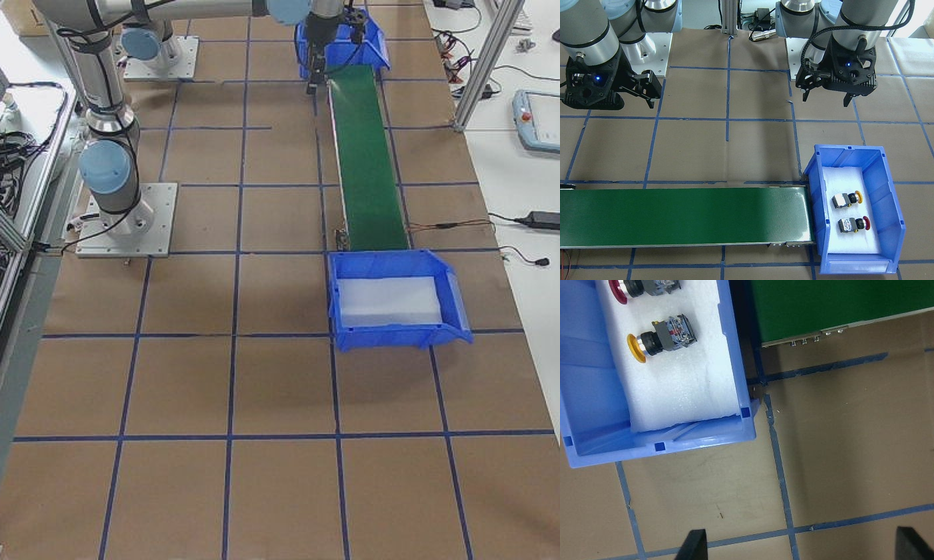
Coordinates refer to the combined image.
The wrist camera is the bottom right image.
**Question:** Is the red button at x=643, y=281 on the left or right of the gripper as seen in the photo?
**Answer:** Left

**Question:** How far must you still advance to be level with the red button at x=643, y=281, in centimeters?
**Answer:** 24.4 centimeters

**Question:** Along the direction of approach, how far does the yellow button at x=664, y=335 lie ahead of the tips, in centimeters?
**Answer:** 24.7 centimeters

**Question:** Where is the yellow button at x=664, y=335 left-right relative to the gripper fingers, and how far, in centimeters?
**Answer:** 15.4 centimeters to the left

